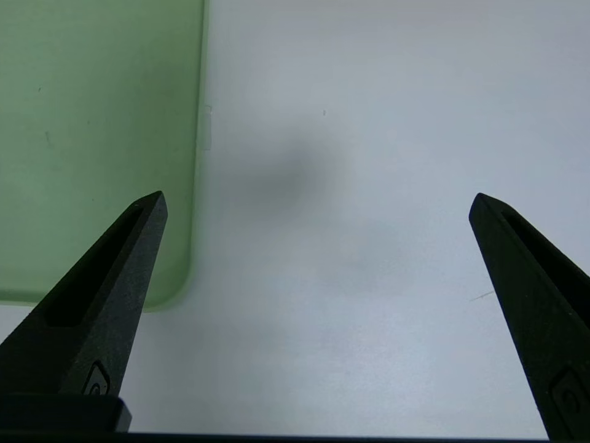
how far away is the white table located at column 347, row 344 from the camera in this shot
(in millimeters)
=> Close to 270mm.
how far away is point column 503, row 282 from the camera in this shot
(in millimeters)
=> Close to 101mm.
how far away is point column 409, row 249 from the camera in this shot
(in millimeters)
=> Close to 274mm.
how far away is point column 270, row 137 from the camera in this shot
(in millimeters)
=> Close to 274mm.
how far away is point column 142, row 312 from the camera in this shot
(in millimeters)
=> Close to 267mm.
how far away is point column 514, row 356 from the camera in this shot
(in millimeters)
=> Close to 273mm.
